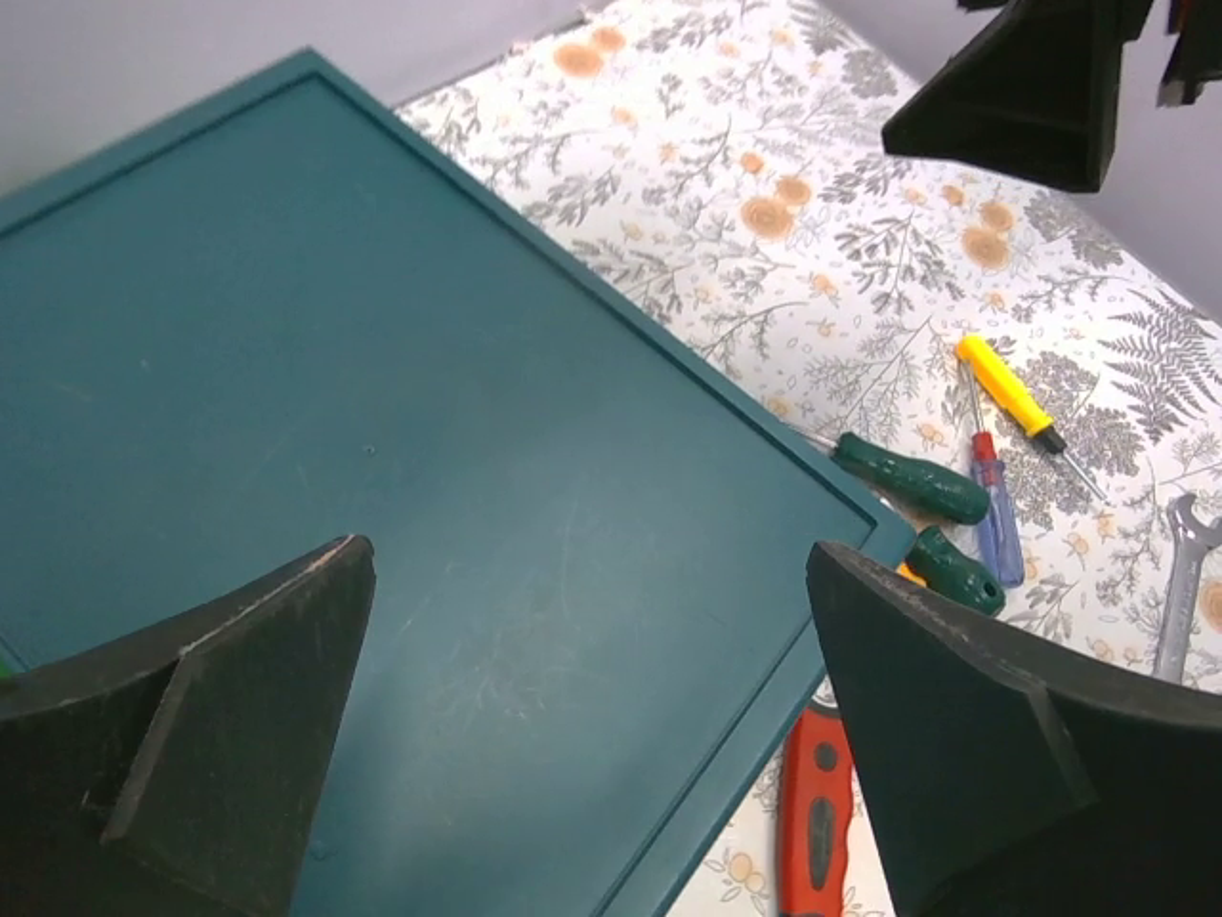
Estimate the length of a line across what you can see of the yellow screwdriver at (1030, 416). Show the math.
Real size ≈ 14.4 cm
Endpoints: (963, 339), (1104, 502)
Size in pixels = √((1104 − 963)² + (502 − 339)²) = 216 px
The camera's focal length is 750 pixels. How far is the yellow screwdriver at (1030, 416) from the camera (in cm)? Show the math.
Distance from the camera = focal length × real size ÷ size in pixels = 750 × 14.4 ÷ 216 = 50.0 cm
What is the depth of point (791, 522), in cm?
27.1
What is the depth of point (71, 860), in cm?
6.7
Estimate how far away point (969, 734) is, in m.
0.087
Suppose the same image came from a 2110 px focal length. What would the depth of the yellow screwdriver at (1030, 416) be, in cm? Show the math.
Distance from the camera = focal length × real size ÷ size in pixels = 2110 × 14.4 ÷ 216 = 140.7 cm
